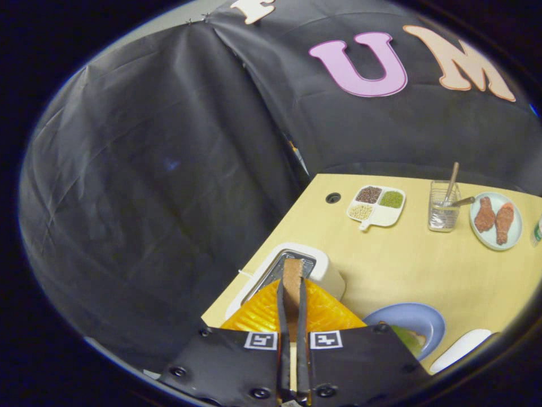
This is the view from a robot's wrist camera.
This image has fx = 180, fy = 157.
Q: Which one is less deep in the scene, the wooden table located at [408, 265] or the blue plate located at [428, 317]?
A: blue plate
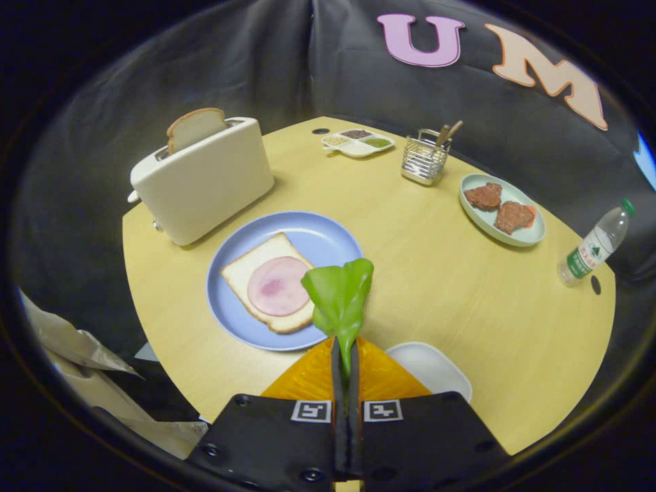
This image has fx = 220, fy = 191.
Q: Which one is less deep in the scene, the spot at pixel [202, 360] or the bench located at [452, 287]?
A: spot at pixel [202, 360]
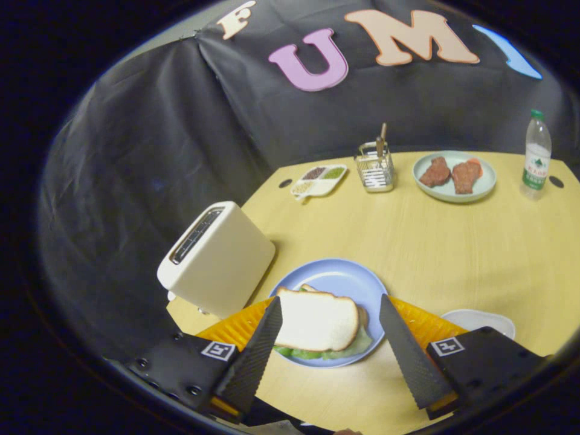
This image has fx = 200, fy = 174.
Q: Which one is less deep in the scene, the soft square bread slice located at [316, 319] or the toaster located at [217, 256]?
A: soft square bread slice
